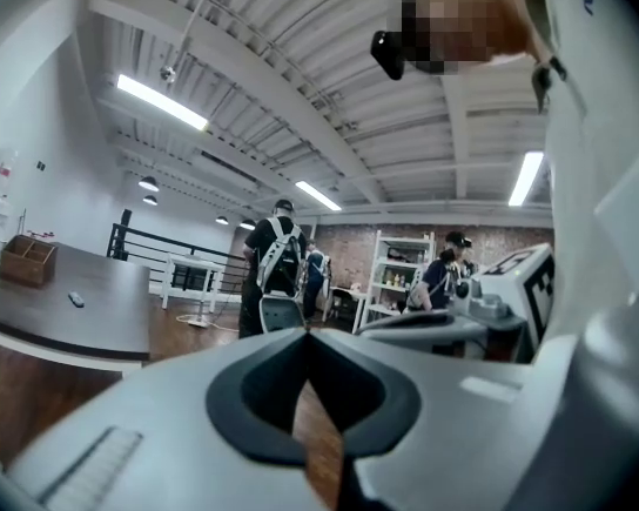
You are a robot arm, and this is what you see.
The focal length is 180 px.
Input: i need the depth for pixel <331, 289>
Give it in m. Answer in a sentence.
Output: The distance from the camera to pixel <331, 289> comes out to 3.44 m.
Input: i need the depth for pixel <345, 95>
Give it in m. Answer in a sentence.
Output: The distance from the camera to pixel <345, 95> comes out to 1.49 m.
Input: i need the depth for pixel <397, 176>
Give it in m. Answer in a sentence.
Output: The distance from the camera to pixel <397, 176> comes out to 2.80 m.
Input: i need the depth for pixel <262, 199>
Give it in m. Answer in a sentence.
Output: The distance from the camera to pixel <262, 199> comes out to 4.11 m.
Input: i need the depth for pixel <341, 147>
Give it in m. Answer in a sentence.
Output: The distance from the camera to pixel <341, 147> comes out to 2.18 m.
